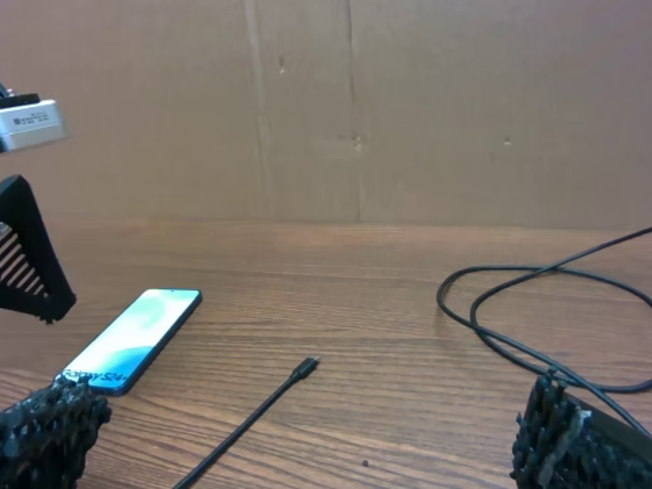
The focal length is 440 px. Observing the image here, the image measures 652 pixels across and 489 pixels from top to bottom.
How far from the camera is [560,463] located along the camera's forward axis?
8.4 cm

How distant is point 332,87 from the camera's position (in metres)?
0.59

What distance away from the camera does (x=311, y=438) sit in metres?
0.31

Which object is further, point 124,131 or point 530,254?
point 124,131

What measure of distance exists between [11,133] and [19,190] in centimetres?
5.6

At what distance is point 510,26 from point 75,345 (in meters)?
0.59

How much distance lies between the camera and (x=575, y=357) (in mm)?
362

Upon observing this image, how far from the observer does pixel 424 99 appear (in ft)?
1.85

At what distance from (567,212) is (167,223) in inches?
23.65

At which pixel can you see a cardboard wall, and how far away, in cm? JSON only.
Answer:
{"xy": [356, 110], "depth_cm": 59.5}

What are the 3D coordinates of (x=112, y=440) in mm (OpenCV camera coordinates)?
(-162, 148, 326)

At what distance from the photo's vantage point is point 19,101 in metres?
0.25

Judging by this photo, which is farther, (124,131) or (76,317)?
(124,131)

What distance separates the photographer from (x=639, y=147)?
20.35 inches

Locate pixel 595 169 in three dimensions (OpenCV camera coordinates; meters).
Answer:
(0.326, -0.092, 0.539)

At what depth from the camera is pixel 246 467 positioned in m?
0.30

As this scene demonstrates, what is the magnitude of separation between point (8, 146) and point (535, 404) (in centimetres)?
28.3

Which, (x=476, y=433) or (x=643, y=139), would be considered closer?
(x=476, y=433)
